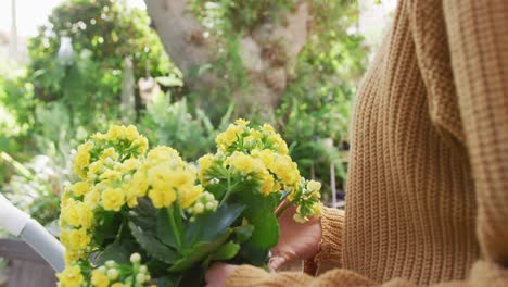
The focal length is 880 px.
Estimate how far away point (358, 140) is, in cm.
100.8
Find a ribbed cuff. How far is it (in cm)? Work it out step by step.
Location: (328, 244)
Edge pixels: (318, 274), (338, 210)
Size in pixels = sqrt((338 - 318)^2 + (274 - 210)^2) = 67 px
Physical size ≈ 8.5 cm
Distance = focal length * physical size / size in pixels = 880 * 8.5 / 67 = 111.6 cm
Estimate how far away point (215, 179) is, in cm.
96.8
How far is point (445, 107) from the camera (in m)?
0.858
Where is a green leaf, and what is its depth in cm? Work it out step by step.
Location: (199, 252)
Edge pixels: (169, 271), (231, 232)
Size in pixels = sqrt((231 - 169)^2 + (271 - 232)^2) = 73 px
Physical size ≈ 7.6 cm
Distance = focal length * physical size / size in pixels = 880 * 7.6 / 73 = 91.6 cm
